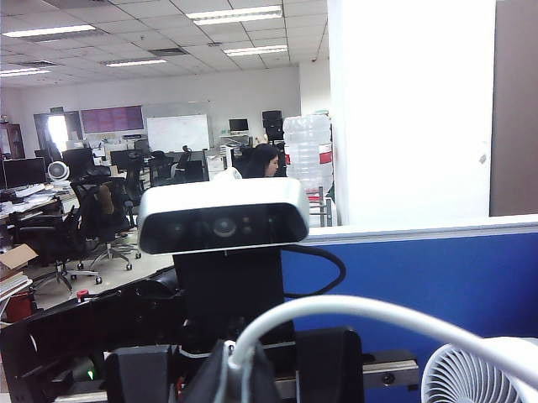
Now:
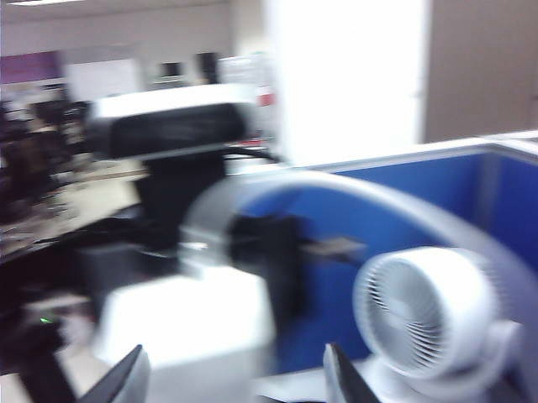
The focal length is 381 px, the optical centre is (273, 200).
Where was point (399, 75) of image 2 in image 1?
[467, 137]
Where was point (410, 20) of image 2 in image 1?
[479, 83]
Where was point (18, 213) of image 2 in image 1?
[88, 251]
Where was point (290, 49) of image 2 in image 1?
[352, 109]
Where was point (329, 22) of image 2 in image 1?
[393, 84]
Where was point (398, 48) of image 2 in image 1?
[466, 110]
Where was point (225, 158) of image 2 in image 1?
moved
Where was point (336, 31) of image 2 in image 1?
[400, 93]
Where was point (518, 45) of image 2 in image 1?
out of view
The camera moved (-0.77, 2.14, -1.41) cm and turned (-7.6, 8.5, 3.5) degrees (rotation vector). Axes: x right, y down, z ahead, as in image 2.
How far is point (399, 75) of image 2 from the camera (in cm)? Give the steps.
Same point in image 1: (467, 137)
Lens distortion: small
Without the rotation = (467, 137) rotated by (7.6, -8.5, -3.5) degrees = (400, 79)
Disparity in y = 79 - 75 = 4 px, too small to triangulate
Depth ~ 180.5 cm
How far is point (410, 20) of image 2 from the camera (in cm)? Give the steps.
Same point in image 1: (479, 83)
Lens distortion: small
Without the rotation = (479, 83) rotated by (7.6, -8.5, -3.5) degrees = (411, 24)
Disparity in y = 24 - 20 = 4 px, too small to triangulate
Depth ~ 174.0 cm
